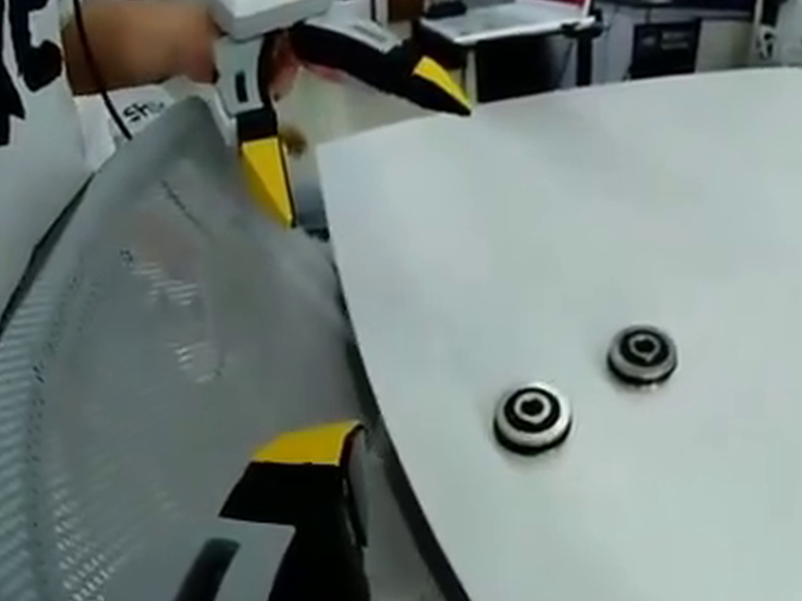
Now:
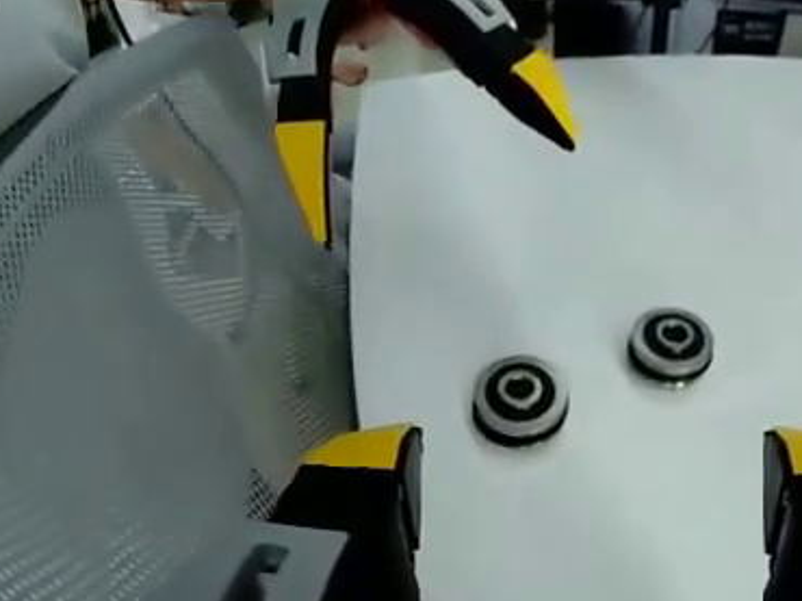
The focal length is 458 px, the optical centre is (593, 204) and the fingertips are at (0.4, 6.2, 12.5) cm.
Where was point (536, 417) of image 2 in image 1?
[547, 428]
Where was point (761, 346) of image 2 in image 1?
[717, 346]
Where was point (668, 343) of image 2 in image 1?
[640, 354]
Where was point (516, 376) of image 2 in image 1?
[528, 398]
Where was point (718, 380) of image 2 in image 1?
[685, 379]
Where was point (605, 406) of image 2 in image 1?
[598, 413]
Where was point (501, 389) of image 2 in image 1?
[517, 409]
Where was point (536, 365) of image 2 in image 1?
[541, 387]
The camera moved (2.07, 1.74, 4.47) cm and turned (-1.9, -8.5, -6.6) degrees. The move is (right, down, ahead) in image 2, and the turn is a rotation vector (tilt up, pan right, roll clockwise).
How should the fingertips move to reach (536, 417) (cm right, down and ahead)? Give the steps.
Match in image 1: (547, 428)
Lens distortion: large, but it has little effect on this depth
With the camera's turn undone = (547, 428) rotated by (1.9, 8.5, 6.6) degrees = (591, 405)
Parallax in x = 591 - 536 = 55 px
Pixels from centre = 591 - 593 = -2 px
Depth = (focal length * move right - pixels from centre * move ahead) / parallax = (458 * 2.07 - (-2) * 4.47) / 55 = (948.06 - (-8.94)) / 55 = 957 / 55 = 17.4 cm
Right of the camera ~ -2.4 cm
Down from the camera ~ 8.8 cm
Offset = (right, down, depth) - fingertips = (-2.4, 8.8, 17.4) - (0.4, 6.2, 12.5) = (-2.8, 2.6, 4.9) cm
Between the fingers? no
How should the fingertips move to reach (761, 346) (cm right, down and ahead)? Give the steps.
Match in image 1: (717, 346)
Lens distortion: too large to triangulate
Depth by eye ~ 24.1 cm
Right of the camera ~ 9.6 cm
Down from the camera ~ 8.1 cm
Offset = (right, down, depth) - fingertips = (9.6, 8.1, 24.1) - (0.4, 6.2, 12.5) = (9.2, 1.9, 11.6) cm
Between the fingers? no
